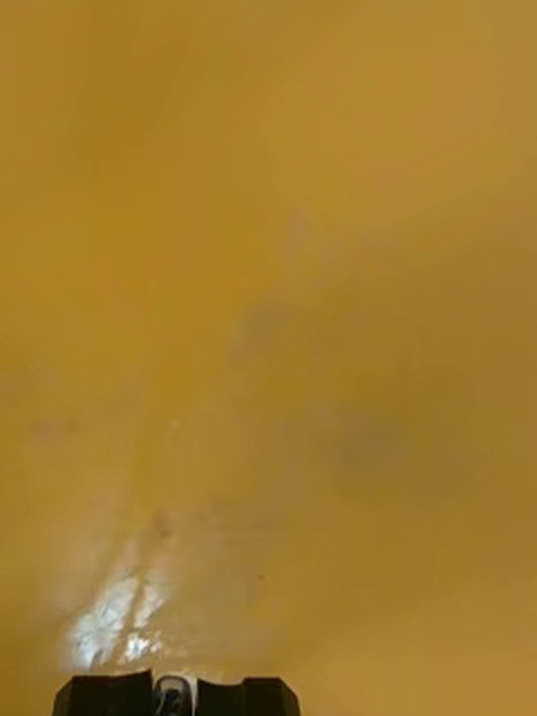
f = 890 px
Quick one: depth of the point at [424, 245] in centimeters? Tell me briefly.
The point at [424, 245] sits about 13.4 centimeters away.

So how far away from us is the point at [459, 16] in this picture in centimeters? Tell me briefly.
I'd say 12.0 centimeters.

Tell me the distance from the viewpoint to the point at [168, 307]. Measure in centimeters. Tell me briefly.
Around 13.3 centimeters.

